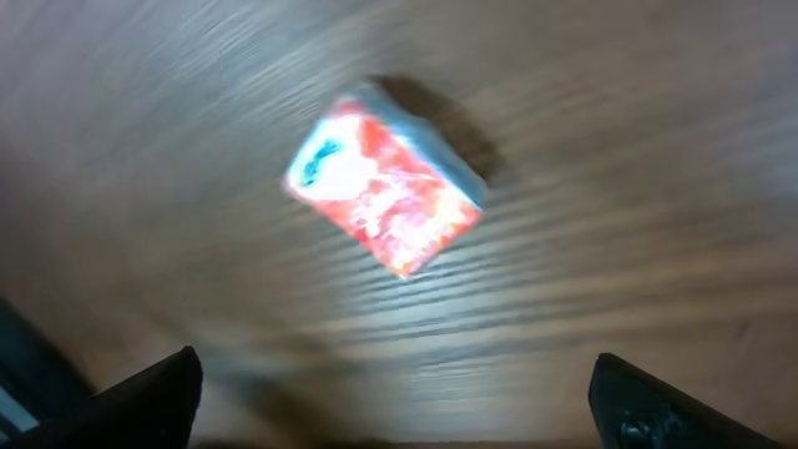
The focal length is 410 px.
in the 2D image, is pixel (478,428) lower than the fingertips yes
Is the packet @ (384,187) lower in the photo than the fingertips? no
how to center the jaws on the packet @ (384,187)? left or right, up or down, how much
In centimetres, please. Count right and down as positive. [-0.4, -2.1]
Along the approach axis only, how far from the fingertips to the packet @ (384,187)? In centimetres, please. 7.0
